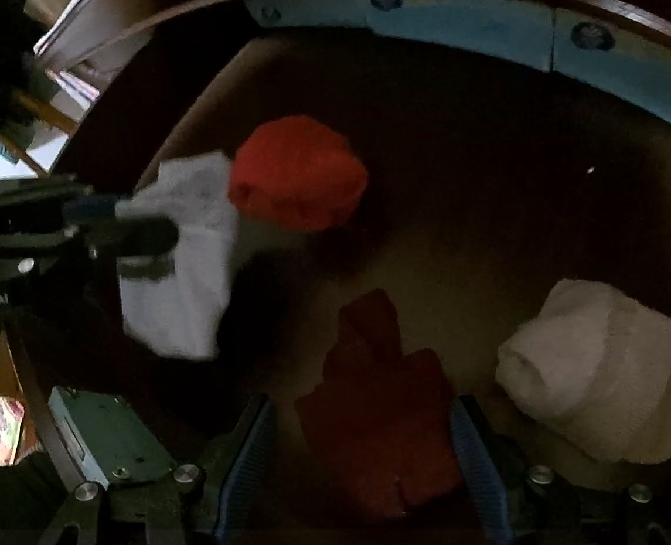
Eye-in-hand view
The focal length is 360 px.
Are the camera and pixel column 159, row 154 less than 210 mm apart? Return a boolean.
Answer: False
Are the camera and pixel column 555, row 237 less than 90 mm apart? Return a boolean.
Answer: False
Are the camera and pixel column 374, row 81 less than 100 mm apart? Return a boolean.
Answer: False
Are the camera and pixel column 231, row 133 less than 500 mm apart? Return a boolean.
Answer: True
Are the camera and pixel column 569, row 358 less than 53 mm apart? Return a boolean.
Answer: False
Are the camera and pixel column 115, row 47 less than 200 mm apart? Return a boolean.
Answer: False
